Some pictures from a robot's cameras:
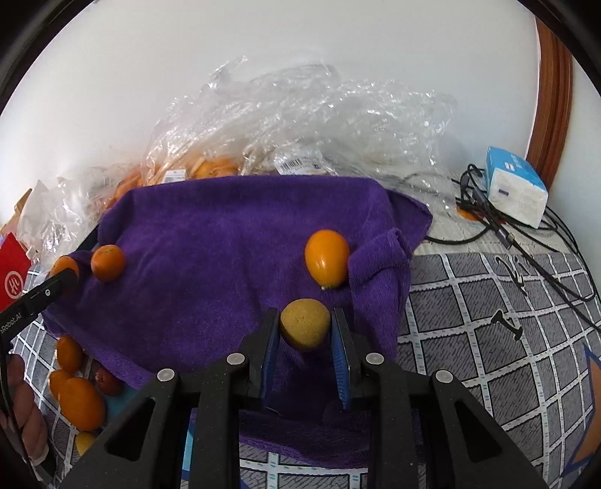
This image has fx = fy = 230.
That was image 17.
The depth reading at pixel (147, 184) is 28 centimetres.
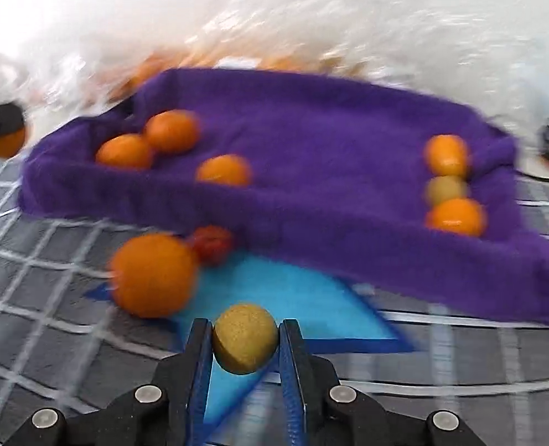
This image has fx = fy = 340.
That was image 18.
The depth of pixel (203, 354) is 9 centimetres.
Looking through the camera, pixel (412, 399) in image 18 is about 13 centimetres away.
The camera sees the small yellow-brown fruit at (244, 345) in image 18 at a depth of 10 centimetres.
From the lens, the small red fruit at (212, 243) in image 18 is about 18 centimetres away.
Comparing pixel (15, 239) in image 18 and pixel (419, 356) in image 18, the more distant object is pixel (15, 239) in image 18.
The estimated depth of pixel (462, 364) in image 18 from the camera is 14 centimetres.
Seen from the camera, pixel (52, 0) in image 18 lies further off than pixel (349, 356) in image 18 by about 26 centimetres.
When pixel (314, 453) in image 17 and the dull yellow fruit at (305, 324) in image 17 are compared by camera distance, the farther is the dull yellow fruit at (305, 324) in image 17.
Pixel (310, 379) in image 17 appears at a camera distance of 11 centimetres.
